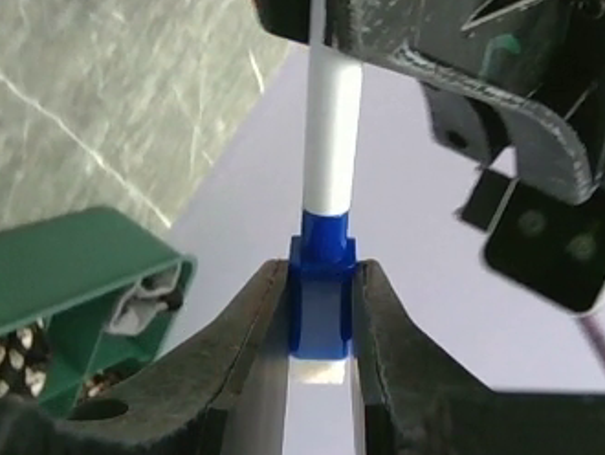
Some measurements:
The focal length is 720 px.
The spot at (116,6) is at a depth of 45 cm.
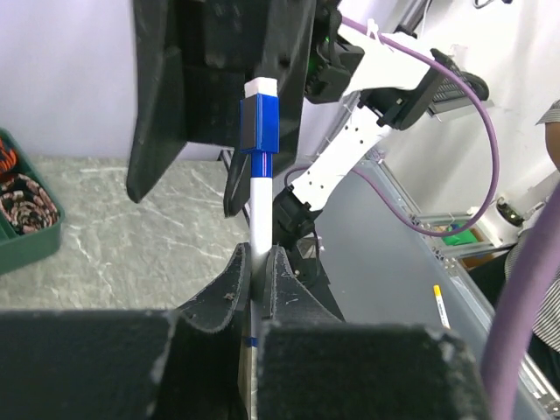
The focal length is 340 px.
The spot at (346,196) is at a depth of 95 cm.
